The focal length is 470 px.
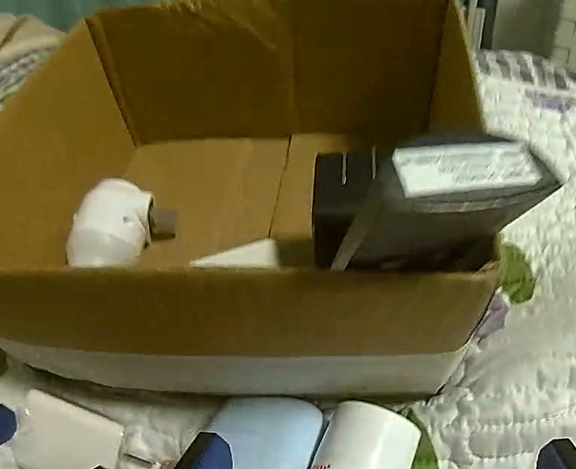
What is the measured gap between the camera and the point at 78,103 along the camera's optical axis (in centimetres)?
26.2

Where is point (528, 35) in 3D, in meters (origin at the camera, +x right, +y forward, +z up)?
(0.953, 1.674, 0.891)

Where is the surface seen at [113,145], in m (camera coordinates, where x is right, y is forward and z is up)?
(-0.122, 0.306, 0.064)

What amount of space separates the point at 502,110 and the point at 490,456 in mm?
244

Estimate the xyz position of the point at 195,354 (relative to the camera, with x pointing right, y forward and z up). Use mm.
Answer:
(-33, 156, -40)

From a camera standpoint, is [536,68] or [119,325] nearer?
[119,325]

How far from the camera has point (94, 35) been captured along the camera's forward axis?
0.26m

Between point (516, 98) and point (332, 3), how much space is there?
164 mm

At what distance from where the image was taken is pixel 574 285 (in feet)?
0.61

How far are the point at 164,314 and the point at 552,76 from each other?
1.192 ft

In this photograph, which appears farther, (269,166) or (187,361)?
(269,166)

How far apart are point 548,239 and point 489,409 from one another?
4.29 inches

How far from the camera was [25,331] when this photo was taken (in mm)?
161

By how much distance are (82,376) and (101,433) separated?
0.03 meters

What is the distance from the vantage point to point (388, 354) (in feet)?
0.47

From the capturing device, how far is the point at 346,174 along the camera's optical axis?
19.4 centimetres

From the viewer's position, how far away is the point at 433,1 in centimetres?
22.2

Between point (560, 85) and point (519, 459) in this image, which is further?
point (560, 85)

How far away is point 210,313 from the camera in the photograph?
0.13 metres

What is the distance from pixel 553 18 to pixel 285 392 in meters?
1.62

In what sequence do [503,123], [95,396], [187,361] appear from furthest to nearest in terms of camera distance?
[503,123] → [95,396] → [187,361]

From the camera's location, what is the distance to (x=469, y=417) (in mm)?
165

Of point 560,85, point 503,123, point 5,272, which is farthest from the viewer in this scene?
point 560,85
